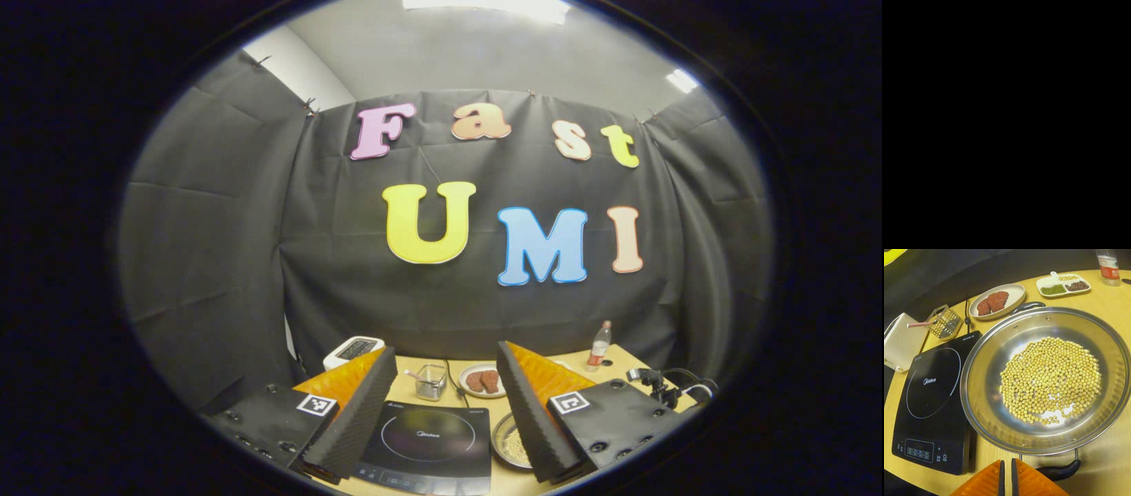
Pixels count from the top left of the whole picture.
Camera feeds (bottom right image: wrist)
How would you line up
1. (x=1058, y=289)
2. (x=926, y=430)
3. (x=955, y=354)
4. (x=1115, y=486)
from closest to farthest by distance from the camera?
(x=1115, y=486) < (x=926, y=430) < (x=955, y=354) < (x=1058, y=289)

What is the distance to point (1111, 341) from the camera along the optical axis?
8.24 inches

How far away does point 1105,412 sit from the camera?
186mm

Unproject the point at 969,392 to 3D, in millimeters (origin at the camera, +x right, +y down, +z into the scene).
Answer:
(-67, 38, 270)

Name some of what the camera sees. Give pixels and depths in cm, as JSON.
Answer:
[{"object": "plate", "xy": [1015, 294], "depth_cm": 50.0}, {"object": "cooktop", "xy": [934, 405], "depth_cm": 31.6}, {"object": "pot", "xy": [1047, 380], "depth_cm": 27.4}]

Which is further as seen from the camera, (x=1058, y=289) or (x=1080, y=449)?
(x=1058, y=289)

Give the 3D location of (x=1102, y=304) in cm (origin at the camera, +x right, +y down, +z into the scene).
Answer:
(25.0, -21.6, 34.3)

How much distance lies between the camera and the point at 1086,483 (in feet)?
0.554

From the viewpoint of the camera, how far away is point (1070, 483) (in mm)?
180

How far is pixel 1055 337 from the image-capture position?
0.989 feet

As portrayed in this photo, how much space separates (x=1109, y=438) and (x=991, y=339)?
0.958 ft

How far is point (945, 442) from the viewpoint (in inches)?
10.22

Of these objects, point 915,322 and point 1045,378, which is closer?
point 1045,378

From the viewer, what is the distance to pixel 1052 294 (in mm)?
413

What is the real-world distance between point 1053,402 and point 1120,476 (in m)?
0.185

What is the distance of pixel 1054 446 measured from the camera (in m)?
0.181

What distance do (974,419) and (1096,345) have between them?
0.806 feet

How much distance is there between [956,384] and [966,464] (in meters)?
0.178
